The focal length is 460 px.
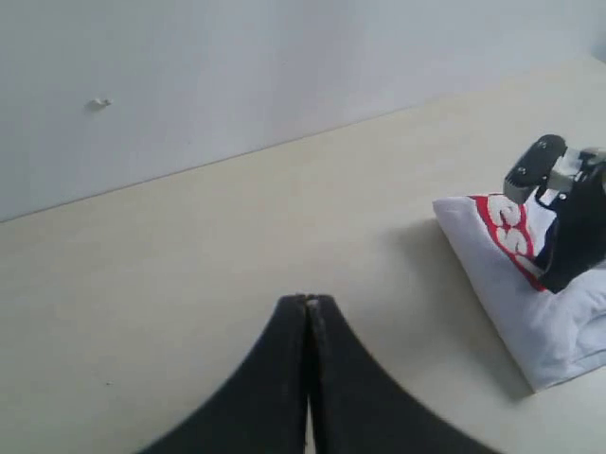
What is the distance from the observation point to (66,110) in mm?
466

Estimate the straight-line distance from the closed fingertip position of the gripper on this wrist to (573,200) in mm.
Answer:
333

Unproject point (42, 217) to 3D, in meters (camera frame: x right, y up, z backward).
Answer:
(-0.293, -0.012, -0.532)

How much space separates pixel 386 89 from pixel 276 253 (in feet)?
1.012

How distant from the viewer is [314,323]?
0.323 ft

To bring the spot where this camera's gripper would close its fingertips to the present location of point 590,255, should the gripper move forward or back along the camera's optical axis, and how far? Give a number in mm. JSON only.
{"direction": "forward", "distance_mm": 263}

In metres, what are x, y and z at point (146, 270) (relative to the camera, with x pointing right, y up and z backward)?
(-0.164, -0.069, -0.497)

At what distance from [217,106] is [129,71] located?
112 mm

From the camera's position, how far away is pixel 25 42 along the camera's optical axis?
402 mm

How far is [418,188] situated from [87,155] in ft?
1.327

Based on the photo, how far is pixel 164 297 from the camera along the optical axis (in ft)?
1.570

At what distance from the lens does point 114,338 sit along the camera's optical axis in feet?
1.461

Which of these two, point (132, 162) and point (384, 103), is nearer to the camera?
point (132, 162)

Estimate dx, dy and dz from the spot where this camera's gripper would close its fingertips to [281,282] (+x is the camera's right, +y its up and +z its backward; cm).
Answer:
(-2.3, -5.1, -38.3)

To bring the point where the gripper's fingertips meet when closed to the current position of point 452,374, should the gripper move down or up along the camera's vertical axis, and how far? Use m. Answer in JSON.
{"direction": "down", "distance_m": 0.129}

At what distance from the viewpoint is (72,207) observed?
0.545 metres

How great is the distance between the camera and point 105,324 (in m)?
0.453

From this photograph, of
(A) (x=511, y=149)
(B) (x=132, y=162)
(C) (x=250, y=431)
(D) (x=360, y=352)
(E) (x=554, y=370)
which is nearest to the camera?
(C) (x=250, y=431)

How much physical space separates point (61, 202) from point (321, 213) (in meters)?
0.305

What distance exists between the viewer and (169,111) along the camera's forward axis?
0.524 meters

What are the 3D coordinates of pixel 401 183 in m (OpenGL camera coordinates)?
(0.133, 0.030, -0.622)

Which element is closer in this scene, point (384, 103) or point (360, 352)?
point (360, 352)

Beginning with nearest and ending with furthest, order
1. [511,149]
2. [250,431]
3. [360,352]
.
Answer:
[250,431] → [360,352] → [511,149]

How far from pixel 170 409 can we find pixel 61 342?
12.4cm

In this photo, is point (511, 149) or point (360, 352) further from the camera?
point (511, 149)

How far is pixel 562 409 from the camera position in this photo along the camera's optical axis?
0.439m

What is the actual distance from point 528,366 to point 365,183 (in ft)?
0.923
